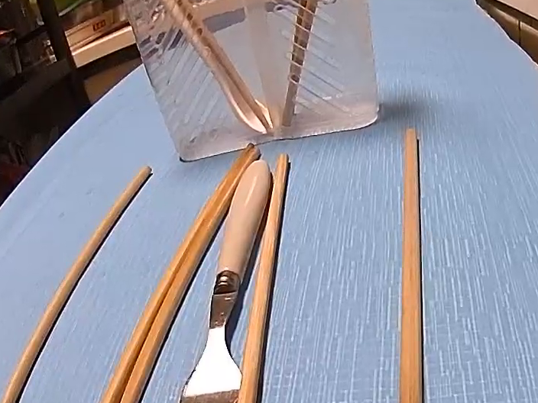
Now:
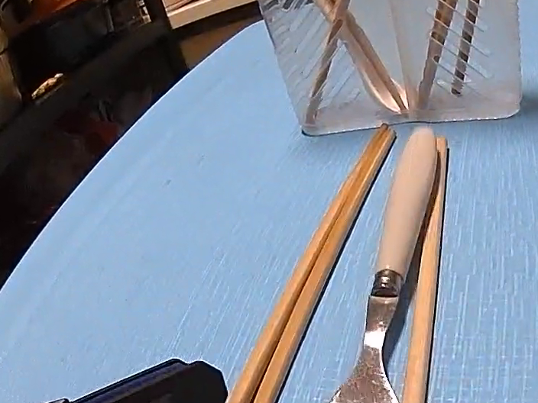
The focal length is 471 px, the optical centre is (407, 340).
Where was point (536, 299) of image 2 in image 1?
[370, 282]
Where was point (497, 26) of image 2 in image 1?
[349, 44]
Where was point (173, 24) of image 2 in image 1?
[77, 63]
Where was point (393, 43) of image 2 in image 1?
[254, 69]
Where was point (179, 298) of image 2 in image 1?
[67, 316]
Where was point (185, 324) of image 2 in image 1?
[71, 338]
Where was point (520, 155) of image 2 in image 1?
[371, 158]
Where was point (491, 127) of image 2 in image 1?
[348, 136]
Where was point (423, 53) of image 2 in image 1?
[285, 75]
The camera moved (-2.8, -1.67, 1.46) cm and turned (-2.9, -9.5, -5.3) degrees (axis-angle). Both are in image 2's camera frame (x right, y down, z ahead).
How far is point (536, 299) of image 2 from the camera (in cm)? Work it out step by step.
Match in image 1: (370, 282)
Lens distortion: small
Corrected for the turn = (370, 282) rotated by (2.9, 9.5, 5.3) degrees = (455, 258)
Parallax in x = 455 - 536 = -81 px
Pixels from centre = 455 - 407 = 48 px
Depth = (focal length * move right - pixels from centre * move ahead) / parallax = (471 * (-2.8) - 48 * 1.46) / (-81) = (-1318.8 - 70.08) / (-81) = -1388.88 / (-81) = 17.1 cm
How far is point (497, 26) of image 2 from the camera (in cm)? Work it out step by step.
Match in image 1: (349, 44)
Lens distortion: too large to triangulate
Depth by eye ~ 21.4 cm
